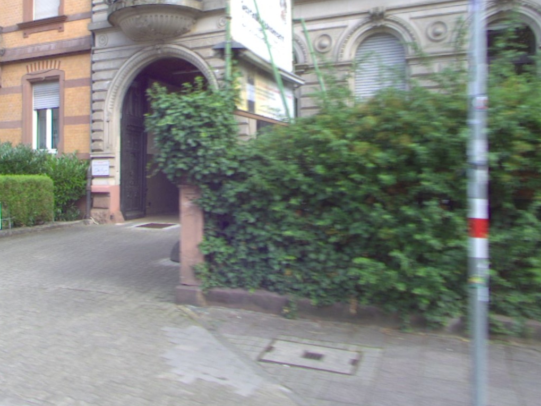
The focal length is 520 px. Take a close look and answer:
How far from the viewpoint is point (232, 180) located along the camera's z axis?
5567 millimetres

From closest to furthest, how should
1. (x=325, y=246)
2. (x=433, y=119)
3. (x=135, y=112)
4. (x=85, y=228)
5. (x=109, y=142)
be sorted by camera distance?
(x=433, y=119), (x=325, y=246), (x=85, y=228), (x=109, y=142), (x=135, y=112)

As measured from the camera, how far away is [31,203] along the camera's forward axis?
11.0 metres

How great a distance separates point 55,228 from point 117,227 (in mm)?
1465

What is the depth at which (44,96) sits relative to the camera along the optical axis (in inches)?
548

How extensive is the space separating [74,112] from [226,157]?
9.40 metres

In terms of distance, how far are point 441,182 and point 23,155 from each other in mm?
11244

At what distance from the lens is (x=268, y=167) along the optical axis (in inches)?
219

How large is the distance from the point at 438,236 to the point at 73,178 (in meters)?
10.2

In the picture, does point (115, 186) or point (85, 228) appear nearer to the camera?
point (85, 228)

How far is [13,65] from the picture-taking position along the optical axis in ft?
45.9

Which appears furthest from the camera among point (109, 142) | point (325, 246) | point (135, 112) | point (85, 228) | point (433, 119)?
point (135, 112)

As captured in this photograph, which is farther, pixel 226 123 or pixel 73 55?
pixel 73 55

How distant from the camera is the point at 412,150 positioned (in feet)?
15.8

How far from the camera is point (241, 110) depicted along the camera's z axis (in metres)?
6.07

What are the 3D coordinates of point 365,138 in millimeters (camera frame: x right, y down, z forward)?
(863, -583, 5105)

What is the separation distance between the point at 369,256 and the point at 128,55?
9519 millimetres

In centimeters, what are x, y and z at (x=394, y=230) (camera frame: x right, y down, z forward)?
(110, 23, 505)

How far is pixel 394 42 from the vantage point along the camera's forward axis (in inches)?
437

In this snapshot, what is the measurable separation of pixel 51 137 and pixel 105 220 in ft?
10.4

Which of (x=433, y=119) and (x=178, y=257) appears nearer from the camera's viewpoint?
(x=433, y=119)

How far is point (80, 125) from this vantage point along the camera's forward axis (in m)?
13.3

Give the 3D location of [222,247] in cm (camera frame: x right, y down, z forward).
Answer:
(-51, 45, 558)
